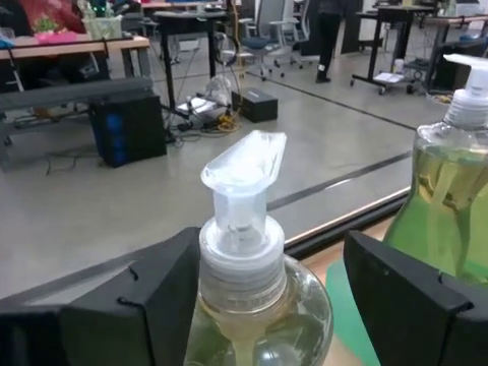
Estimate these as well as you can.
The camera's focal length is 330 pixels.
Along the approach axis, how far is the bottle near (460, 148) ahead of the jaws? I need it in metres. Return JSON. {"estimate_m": 0.136}
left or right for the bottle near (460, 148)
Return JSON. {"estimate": "right"}
